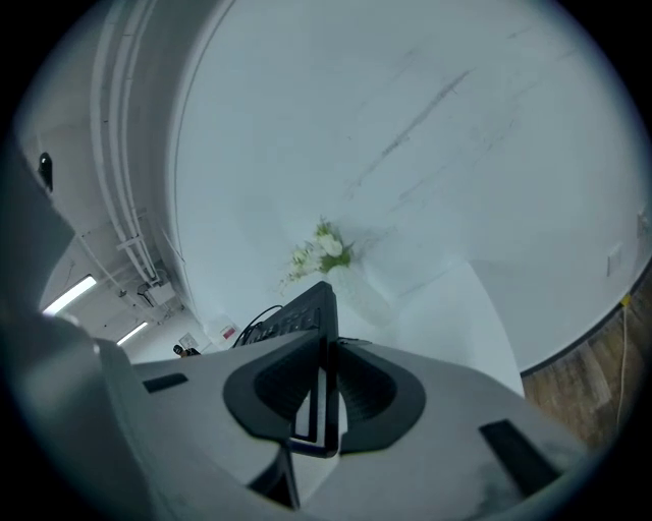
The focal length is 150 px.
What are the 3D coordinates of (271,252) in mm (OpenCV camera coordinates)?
(-220, -23, 599)

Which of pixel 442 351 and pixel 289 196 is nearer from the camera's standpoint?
pixel 442 351

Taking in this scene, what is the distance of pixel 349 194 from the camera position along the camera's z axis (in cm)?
36.3

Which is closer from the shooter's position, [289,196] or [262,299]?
[289,196]

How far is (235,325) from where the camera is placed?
1461mm

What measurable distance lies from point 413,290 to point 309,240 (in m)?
0.342

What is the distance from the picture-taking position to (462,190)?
24.4 centimetres

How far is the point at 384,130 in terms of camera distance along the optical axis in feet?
0.861

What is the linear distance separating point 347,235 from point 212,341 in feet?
6.094

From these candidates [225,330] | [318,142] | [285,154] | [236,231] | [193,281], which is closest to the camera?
[318,142]

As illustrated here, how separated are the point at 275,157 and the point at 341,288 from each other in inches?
16.80

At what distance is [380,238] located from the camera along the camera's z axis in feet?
1.236

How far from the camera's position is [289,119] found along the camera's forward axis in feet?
1.087

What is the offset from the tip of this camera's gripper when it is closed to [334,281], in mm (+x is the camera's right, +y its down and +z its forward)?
(28, 3, 270)

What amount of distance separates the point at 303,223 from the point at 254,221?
0.788ft

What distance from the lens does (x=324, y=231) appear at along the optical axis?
0.389 metres

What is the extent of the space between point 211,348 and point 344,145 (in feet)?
23.723

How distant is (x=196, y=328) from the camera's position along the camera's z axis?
4.544 metres

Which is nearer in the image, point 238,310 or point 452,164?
point 452,164

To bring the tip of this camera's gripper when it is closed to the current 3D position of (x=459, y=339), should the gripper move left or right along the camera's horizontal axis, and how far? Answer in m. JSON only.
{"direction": "right", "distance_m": 0.221}

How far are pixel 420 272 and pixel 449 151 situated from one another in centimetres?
28.9

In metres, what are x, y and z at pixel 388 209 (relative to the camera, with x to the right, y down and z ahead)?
(0.147, -0.116, 0.337)

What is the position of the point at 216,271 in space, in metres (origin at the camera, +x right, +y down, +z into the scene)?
(-0.829, 0.096, 1.021)

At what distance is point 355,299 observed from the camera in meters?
0.367

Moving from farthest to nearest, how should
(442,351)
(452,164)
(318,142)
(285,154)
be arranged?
(285,154) > (318,142) > (452,164) > (442,351)

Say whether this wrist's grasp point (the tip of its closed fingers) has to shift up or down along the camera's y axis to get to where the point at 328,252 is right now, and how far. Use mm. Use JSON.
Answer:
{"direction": "up", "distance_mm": 66}

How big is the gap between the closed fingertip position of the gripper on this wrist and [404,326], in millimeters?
299
